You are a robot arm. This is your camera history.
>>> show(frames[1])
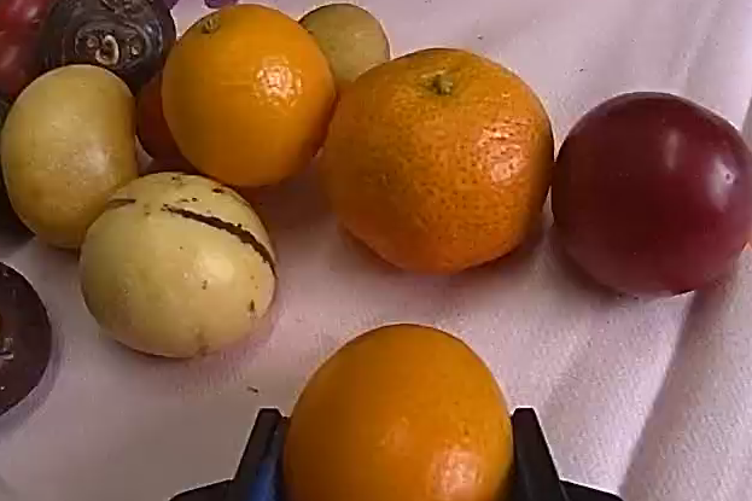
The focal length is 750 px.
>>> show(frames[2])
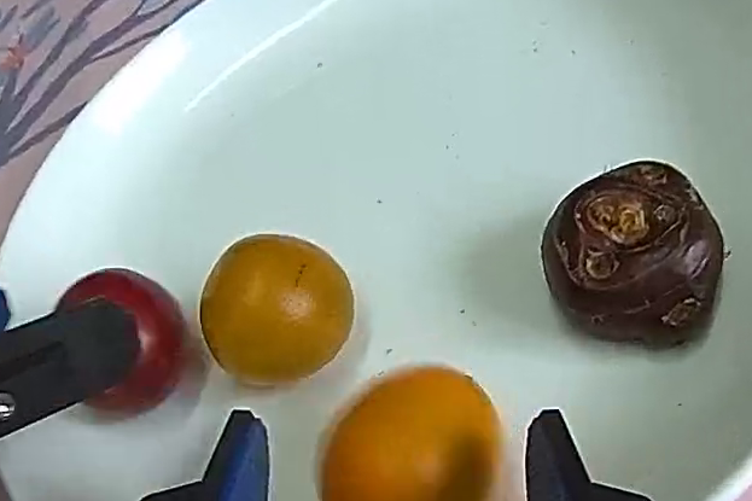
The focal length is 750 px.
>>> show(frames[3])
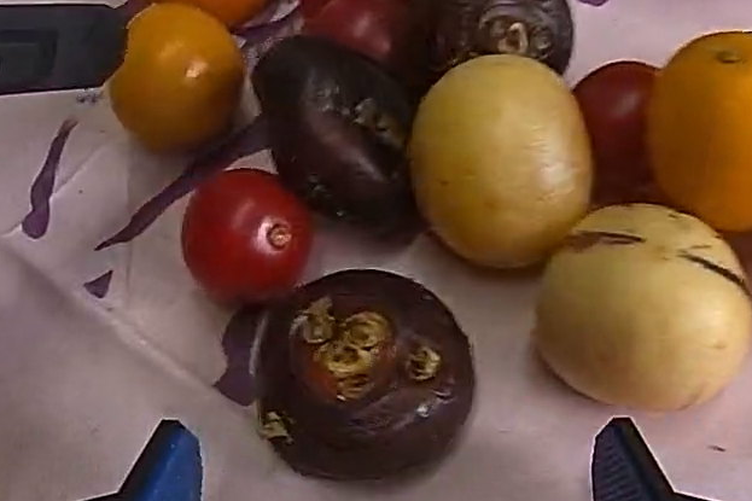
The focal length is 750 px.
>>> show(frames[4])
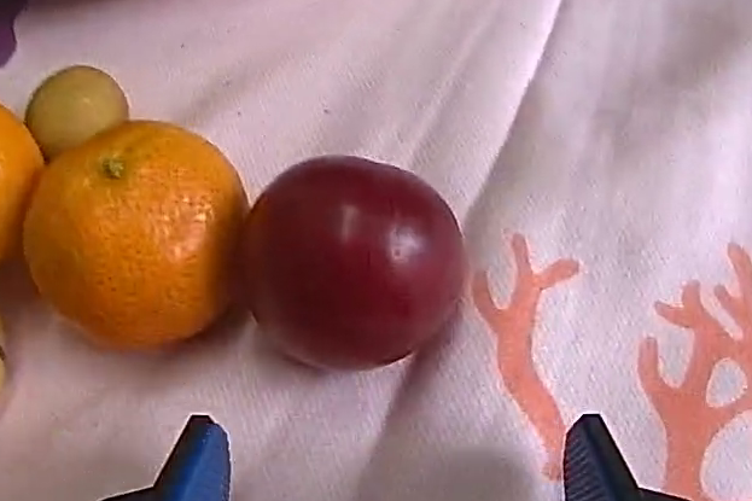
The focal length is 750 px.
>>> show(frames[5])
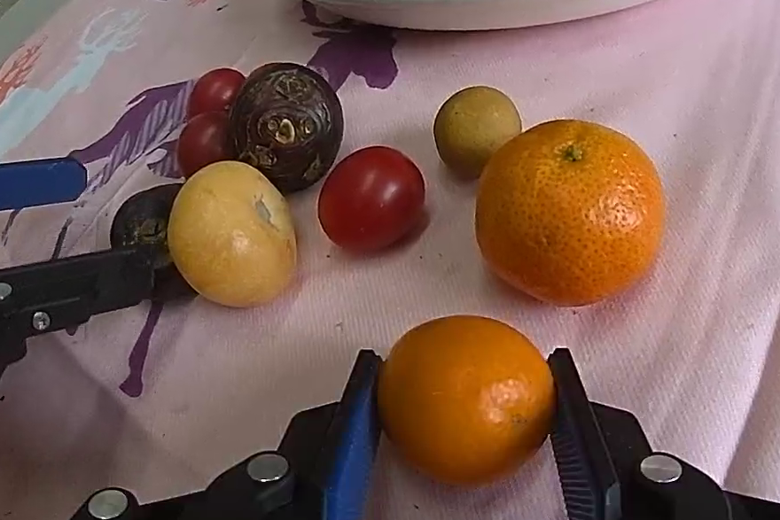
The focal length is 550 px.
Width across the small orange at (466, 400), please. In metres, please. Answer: roughly 0.034 metres
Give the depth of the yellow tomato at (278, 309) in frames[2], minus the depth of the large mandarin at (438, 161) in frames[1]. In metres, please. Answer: 0.035 metres
